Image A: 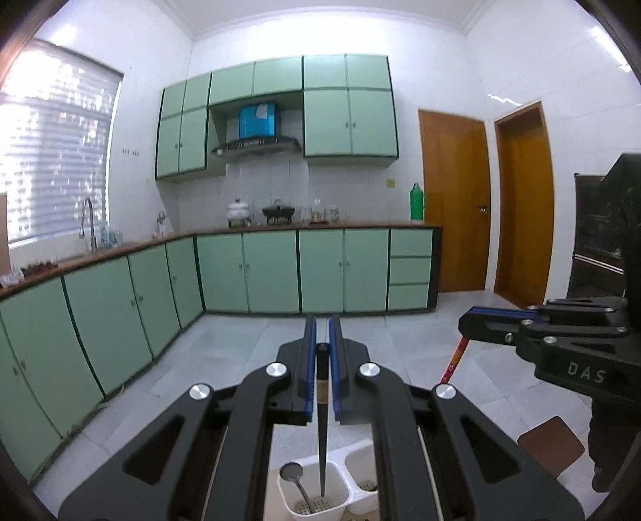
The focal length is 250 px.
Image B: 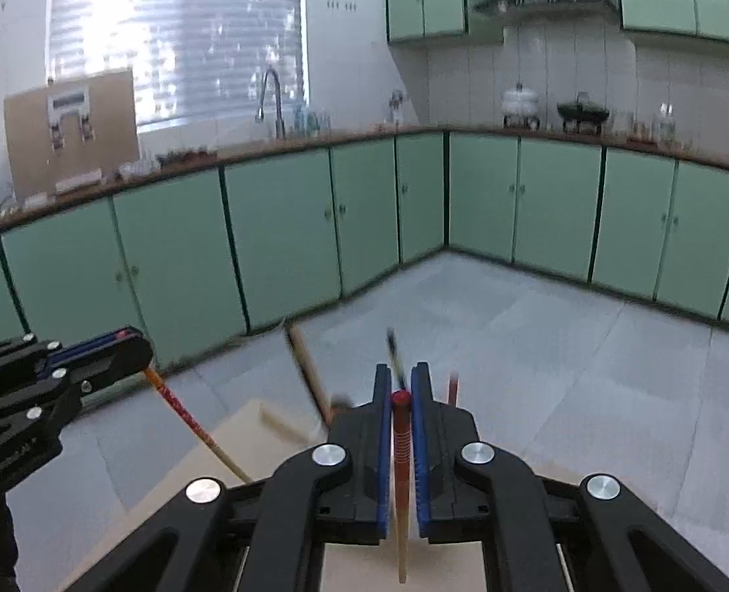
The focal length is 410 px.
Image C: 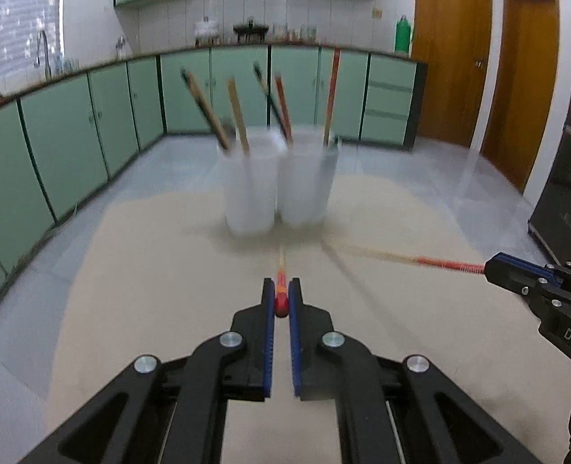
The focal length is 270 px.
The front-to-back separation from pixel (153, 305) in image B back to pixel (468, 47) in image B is 101.3 centimetres.
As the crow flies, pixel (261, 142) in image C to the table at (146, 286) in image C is 22.8 centimetres.
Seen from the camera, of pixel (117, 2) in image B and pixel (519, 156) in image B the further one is pixel (519, 156) in image B.
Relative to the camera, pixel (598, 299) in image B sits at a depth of 178.9 centimetres.
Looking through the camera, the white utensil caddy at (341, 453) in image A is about 23.5 centimetres away.
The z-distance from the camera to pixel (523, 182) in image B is 195.1 centimetres.
